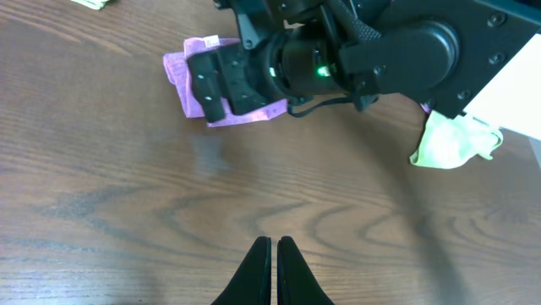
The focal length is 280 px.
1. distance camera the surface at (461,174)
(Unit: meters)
0.620
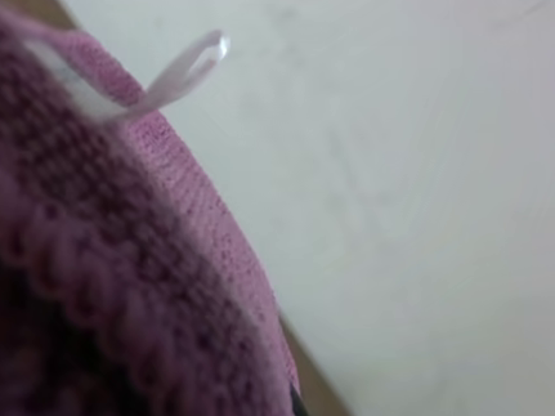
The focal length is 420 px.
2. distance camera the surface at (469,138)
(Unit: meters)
0.410
